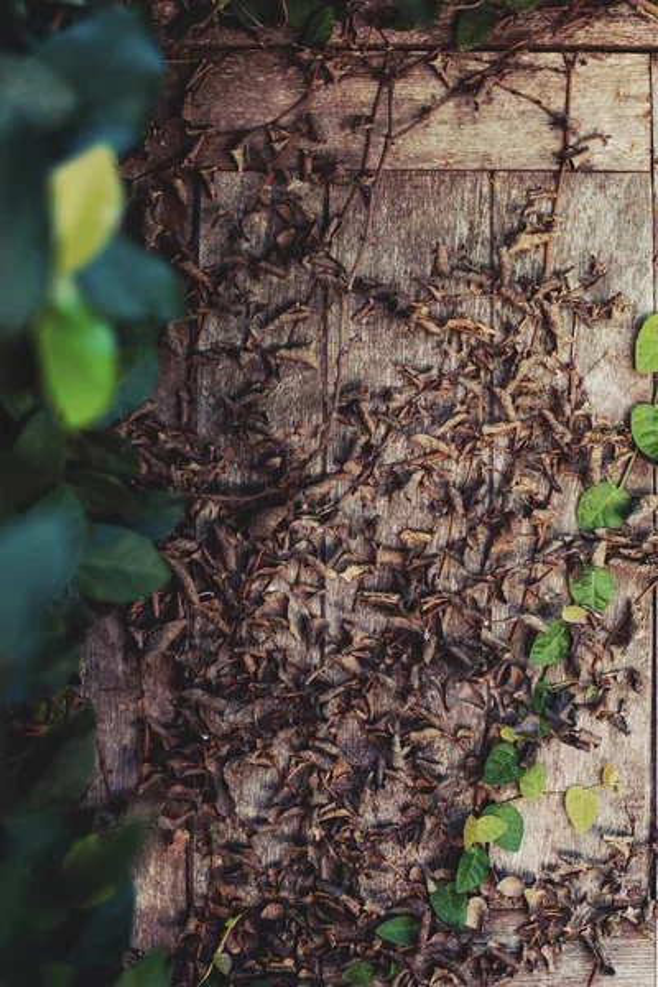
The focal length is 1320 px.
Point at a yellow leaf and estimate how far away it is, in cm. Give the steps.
Pixel: (84, 208)
Endpoints: (69, 273), (99, 143)
Span in the image = sqrt((99 - 69)^2 + (273 - 143)^2) = 133 px
Real span: about 4.1 cm
Depth = focal length * real span / span in the image = 1320 * 4.1 / 133 = 40.7 cm
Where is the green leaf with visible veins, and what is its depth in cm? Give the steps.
Pixel: (120, 566)
Endpoints: (83, 560), (170, 574)
Span in the image = sqrt((170 - 83)^2 + (574 - 560)^2) = 88 px
Real span: about 3.8 cm
Depth = focal length * real span / span in the image = 1320 * 3.8 / 88 = 57.0 cm
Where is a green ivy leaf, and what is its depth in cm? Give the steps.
Pixel: (76, 359)
Endpoints: (64, 285), (86, 425)
Span in the image = sqrt((86 - 64)^2 + (425 - 285)^2) = 142 px
Real span: about 4.3 cm
Depth = focal length * real span / span in the image = 1320 * 4.3 / 142 = 40.0 cm
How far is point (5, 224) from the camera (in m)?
0.39
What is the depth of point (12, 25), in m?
0.46
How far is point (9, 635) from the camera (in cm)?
42.9
